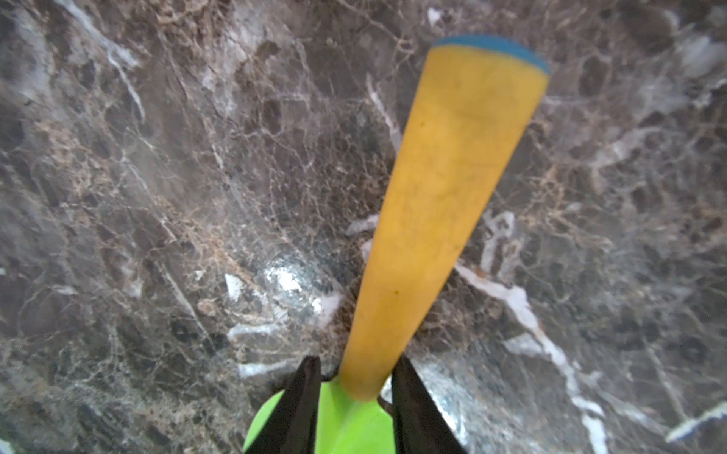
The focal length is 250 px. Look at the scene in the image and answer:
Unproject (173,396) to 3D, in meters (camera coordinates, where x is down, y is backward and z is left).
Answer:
(0.075, -0.120, 0.086)

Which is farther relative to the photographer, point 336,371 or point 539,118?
point 336,371

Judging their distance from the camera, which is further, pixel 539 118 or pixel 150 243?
pixel 150 243

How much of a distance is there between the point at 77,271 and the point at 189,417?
82 millimetres

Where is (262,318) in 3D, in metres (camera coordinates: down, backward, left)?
(0.036, -0.107, 0.039)

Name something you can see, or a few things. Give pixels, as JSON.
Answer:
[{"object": "shovel", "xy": [443, 205]}]

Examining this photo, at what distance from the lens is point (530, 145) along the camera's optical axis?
3.31 inches

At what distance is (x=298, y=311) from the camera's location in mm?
104

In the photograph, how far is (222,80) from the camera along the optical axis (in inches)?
3.72

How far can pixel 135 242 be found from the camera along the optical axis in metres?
0.11

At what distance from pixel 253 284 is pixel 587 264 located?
124 millimetres

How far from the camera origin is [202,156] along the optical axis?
10.0 centimetres

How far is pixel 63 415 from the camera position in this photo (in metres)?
0.13

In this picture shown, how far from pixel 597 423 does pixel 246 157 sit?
0.16m

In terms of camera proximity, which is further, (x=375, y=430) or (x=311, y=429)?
(x=375, y=430)

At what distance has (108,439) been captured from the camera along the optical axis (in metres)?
0.13

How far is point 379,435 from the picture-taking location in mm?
102
